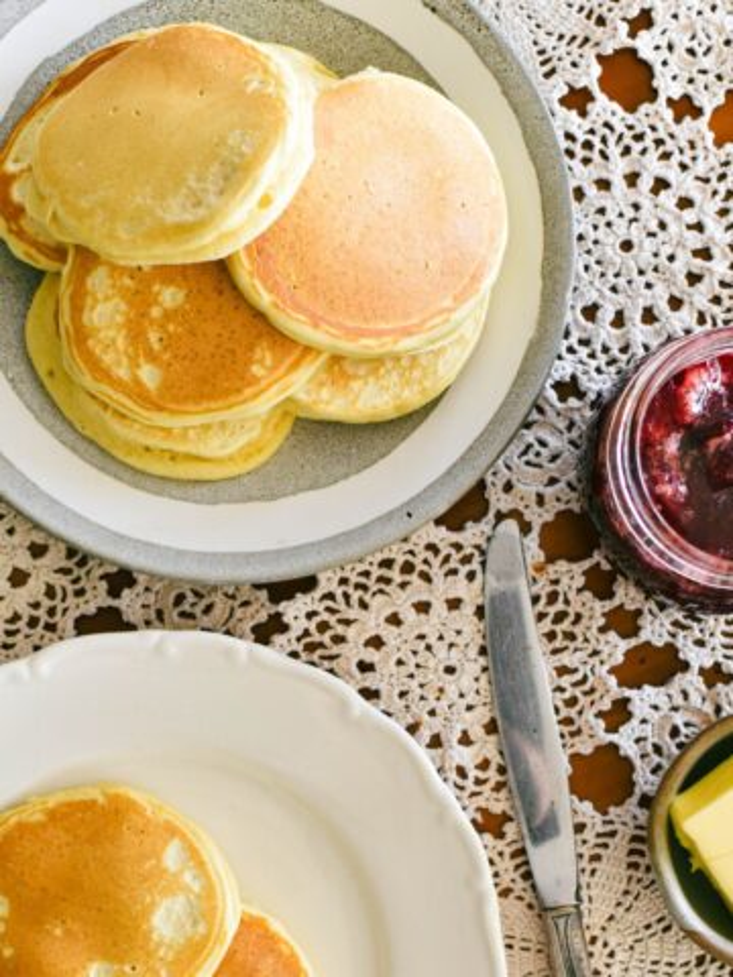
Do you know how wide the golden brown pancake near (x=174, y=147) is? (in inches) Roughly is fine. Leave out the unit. 4
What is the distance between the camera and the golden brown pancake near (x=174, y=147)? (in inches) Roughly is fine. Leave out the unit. 28
